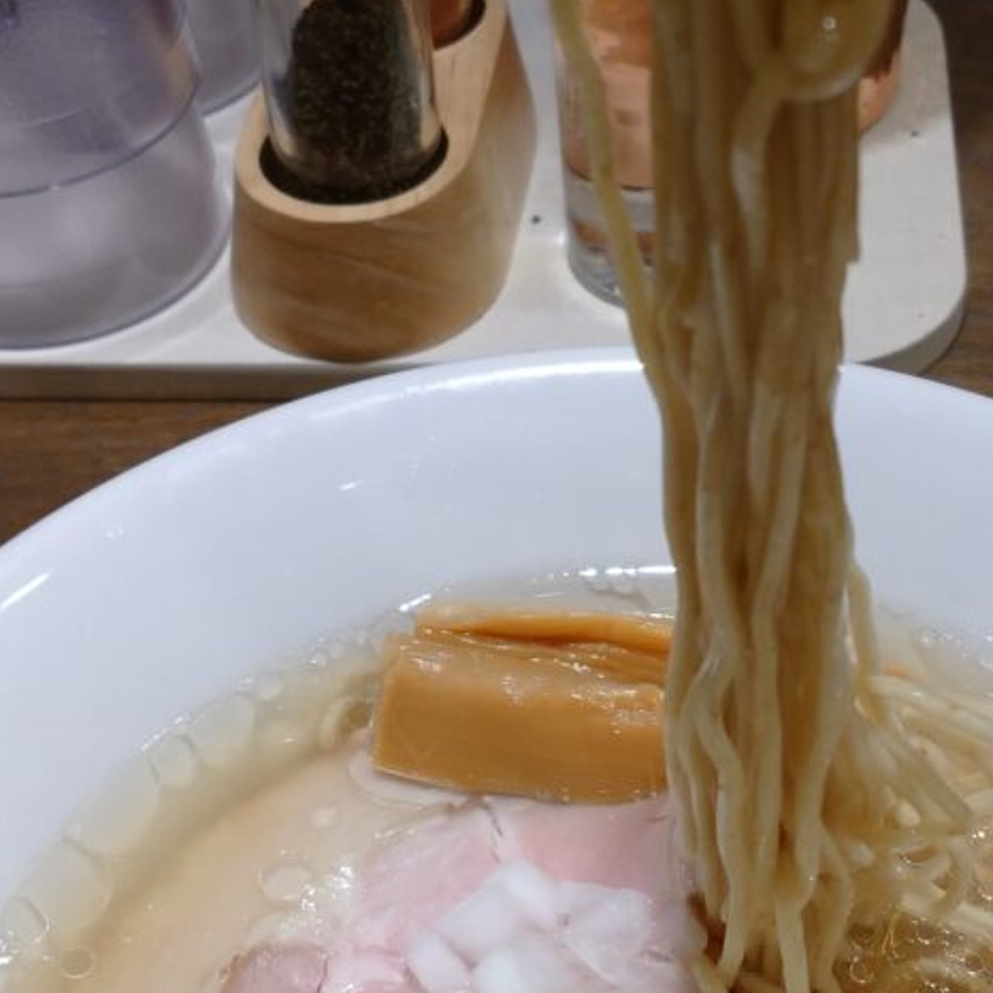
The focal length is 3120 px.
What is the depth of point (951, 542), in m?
0.495
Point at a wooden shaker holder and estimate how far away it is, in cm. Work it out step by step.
Position in the image: (393, 235)
Endpoints: (271, 339), (529, 88)
Size in pixels = √((529 − 271)² + (339 − 88)²) = 360 px
True size ≈ 6.6 cm
Depth = focal length × true size / size in pixels = 3120 × 6.6 / 360 = 57.2 cm
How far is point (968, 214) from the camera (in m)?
0.610
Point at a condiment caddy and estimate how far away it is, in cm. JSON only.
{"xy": [531, 282], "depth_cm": 59.4}
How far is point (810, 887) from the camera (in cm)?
45.2
